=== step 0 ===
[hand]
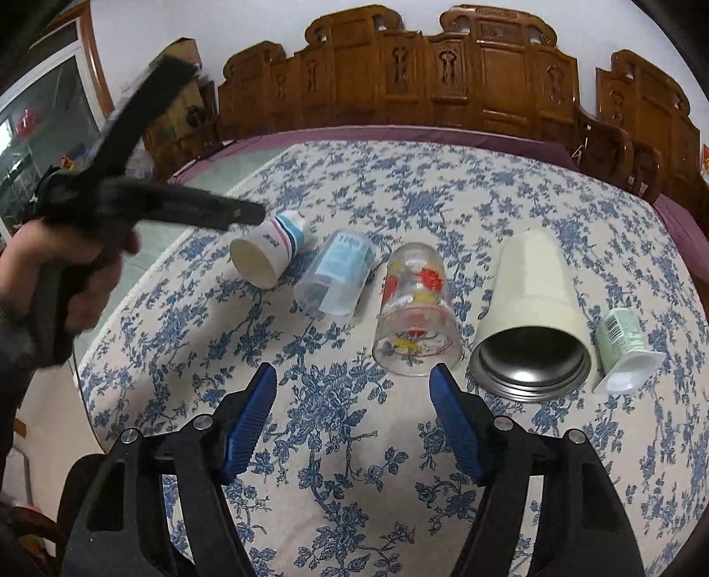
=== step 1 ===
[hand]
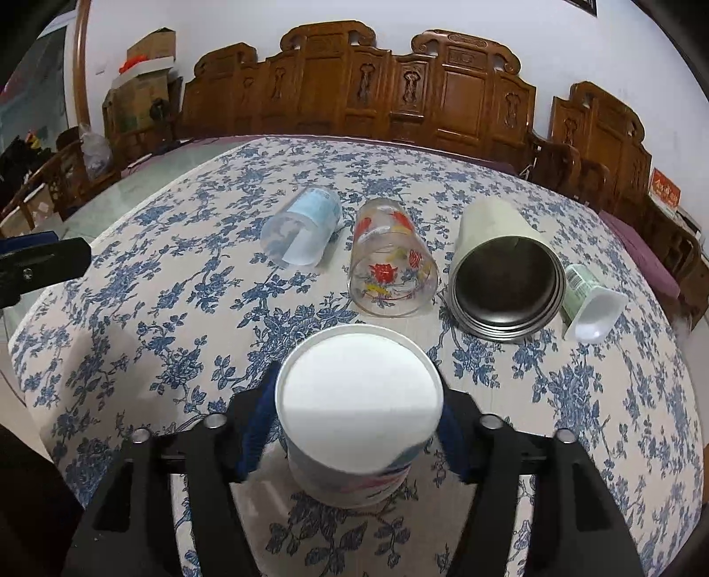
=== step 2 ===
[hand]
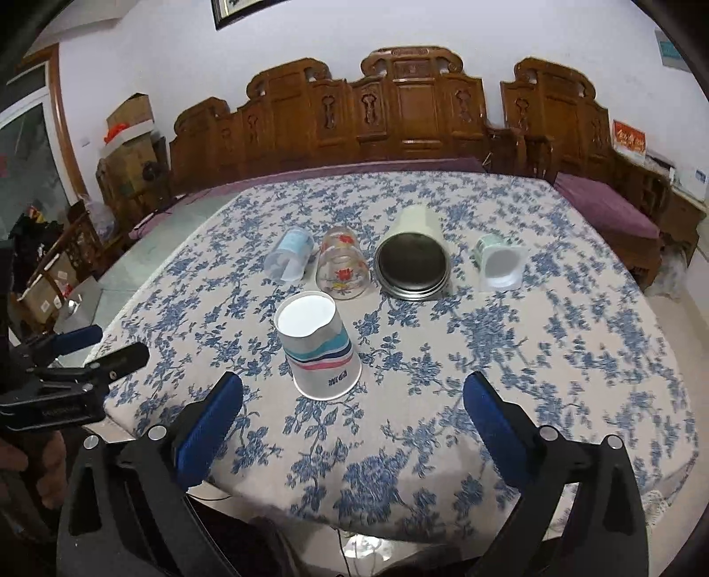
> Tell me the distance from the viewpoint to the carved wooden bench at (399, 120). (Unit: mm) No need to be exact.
Approx. 1158 millimetres
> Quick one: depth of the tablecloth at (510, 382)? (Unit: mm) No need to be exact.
Approx. 225 millimetres
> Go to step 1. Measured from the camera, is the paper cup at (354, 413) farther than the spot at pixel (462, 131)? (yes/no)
No
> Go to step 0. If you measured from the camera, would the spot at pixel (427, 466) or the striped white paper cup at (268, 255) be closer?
The spot at pixel (427, 466)
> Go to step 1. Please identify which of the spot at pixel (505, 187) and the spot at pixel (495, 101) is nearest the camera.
The spot at pixel (505, 187)
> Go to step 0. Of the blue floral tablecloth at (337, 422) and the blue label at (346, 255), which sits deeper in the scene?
The blue label
